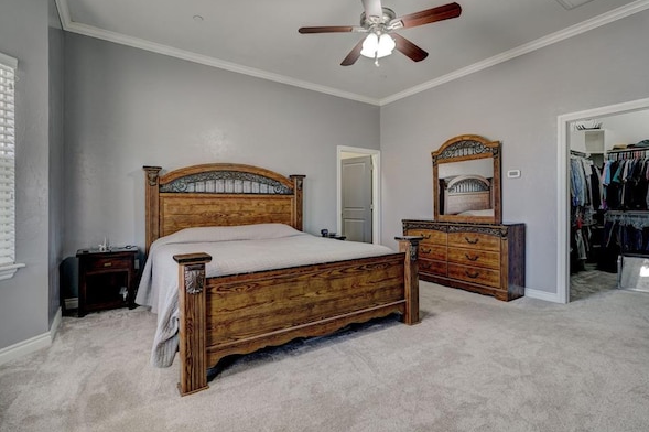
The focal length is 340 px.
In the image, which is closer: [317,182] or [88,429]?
[88,429]

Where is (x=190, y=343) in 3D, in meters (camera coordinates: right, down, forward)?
(-0.78, 0.74, 2.02)

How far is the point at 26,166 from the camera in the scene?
8.28 feet

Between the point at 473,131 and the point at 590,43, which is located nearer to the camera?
the point at 590,43

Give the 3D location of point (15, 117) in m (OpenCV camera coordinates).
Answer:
(-2.18, -0.70, 2.46)

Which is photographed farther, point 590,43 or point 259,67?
point 259,67

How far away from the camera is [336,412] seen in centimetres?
181

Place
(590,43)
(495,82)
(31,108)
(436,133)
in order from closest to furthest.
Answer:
(31,108)
(590,43)
(495,82)
(436,133)

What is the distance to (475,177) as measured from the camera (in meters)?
4.50

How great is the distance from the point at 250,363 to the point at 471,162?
3.75 m

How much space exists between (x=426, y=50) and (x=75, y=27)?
383 cm

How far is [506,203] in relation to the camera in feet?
13.8

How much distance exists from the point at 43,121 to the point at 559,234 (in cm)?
490

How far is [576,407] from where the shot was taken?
1.81 metres

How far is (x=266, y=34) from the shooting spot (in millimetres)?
3728

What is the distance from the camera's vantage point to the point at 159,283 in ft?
9.38

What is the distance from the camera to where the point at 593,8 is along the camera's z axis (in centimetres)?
311

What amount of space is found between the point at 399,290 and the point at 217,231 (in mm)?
2133

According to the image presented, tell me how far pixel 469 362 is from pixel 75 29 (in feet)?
15.8

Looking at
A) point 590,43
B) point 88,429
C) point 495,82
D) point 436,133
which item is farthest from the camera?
point 436,133

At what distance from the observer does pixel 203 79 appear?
4364mm

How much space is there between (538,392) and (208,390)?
1.92 meters

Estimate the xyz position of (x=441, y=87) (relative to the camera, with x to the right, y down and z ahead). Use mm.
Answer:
(1726, -1892, 4939)
